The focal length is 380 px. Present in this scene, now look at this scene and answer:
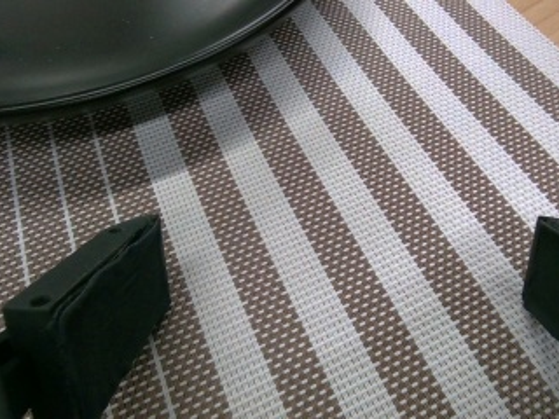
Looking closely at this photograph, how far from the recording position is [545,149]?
0.365ft

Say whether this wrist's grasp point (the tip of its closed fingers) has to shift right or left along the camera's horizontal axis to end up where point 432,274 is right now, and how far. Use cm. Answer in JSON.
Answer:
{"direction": "right", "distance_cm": 2.1}

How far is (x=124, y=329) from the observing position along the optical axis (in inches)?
2.83

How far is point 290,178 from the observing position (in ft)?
0.371

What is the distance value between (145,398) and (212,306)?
0.025m

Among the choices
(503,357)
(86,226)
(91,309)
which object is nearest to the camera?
(91,309)

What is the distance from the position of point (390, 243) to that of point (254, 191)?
0.042m

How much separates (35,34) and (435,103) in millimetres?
142

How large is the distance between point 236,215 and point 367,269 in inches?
1.55

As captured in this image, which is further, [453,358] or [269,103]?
[269,103]

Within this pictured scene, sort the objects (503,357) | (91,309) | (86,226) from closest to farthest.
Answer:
1. (91,309)
2. (503,357)
3. (86,226)

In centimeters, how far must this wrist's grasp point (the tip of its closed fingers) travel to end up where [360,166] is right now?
2.1

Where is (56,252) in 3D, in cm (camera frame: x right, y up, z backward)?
(-6.0, -1.2, -10.8)

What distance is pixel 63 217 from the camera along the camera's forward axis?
0.371 ft

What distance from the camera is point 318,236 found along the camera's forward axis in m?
0.104

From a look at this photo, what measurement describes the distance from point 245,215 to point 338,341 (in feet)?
0.139

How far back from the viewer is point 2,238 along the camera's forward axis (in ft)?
0.365

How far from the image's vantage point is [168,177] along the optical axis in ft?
0.383

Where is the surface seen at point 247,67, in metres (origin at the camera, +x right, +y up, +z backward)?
(-0.011, 0.051, -0.136)

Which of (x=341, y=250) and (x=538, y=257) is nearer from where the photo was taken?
(x=538, y=257)

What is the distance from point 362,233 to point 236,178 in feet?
0.132

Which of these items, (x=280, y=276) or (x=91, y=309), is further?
(x=280, y=276)

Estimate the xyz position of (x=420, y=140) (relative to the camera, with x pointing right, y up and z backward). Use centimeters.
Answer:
(4.4, 2.2, -11.6)

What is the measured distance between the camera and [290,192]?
11.1 cm

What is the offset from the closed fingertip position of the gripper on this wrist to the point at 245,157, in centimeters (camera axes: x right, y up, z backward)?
(-2.9, 2.3, -0.5)

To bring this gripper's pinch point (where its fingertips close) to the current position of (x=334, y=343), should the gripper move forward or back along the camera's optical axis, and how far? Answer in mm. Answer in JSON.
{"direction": "back", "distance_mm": 21}

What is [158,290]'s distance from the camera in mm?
84
